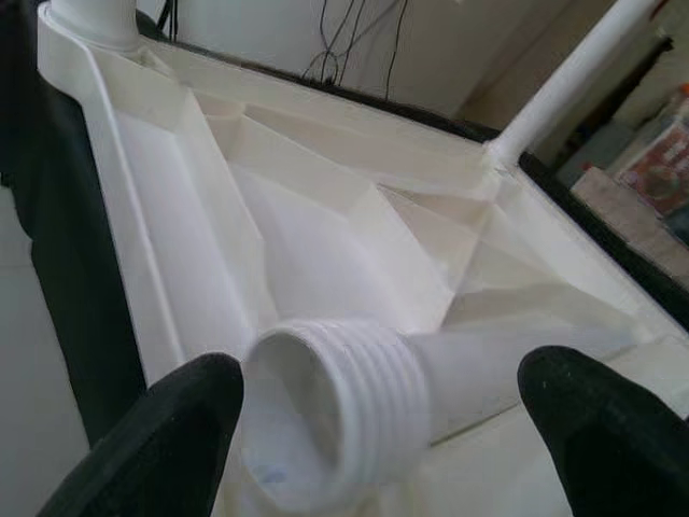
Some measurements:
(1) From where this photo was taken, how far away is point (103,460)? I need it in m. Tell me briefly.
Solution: In this image, the depth of point (103,460) is roughly 0.061 meters.
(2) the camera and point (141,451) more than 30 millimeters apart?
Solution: Yes
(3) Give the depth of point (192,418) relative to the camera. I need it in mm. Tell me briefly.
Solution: Point (192,418) lies at roughly 77 millimeters from the camera.
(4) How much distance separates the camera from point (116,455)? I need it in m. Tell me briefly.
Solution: Point (116,455) has a depth from the camera of 0.062 meters.
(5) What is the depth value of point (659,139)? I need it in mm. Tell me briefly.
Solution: In this image, the depth of point (659,139) is roughly 916 millimeters.
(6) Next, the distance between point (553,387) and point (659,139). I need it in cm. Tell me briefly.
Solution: Point (553,387) and point (659,139) sit about 107.6 centimeters from each other.
